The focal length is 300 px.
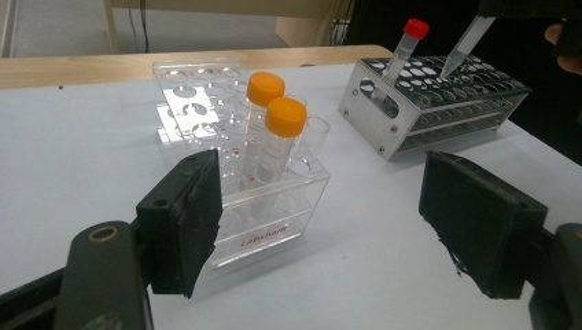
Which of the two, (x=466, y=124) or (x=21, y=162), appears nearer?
(x=21, y=162)

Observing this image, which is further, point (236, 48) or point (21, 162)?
point (236, 48)

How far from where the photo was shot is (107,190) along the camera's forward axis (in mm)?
233

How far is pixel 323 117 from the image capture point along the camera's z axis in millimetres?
374

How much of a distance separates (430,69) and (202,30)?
2028 mm

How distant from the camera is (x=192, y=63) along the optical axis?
0.255 meters

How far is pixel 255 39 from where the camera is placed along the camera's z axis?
7.106 feet

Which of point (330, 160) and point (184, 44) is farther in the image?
point (184, 44)

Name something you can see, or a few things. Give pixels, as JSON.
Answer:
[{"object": "clear rack", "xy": [227, 138]}]

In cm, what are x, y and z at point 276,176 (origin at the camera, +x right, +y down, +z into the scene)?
(-0.8, 0.7, 18.0)

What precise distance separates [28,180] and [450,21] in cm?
128.1

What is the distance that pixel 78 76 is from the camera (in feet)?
1.166

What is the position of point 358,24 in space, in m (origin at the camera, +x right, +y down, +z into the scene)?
(0.343, -0.692, 1.462)

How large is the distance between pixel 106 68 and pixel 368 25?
4.383 feet

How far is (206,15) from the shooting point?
2271 millimetres

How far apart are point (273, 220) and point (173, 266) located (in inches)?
5.35

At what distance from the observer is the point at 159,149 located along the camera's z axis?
0.904ft

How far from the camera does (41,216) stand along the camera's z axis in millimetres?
206
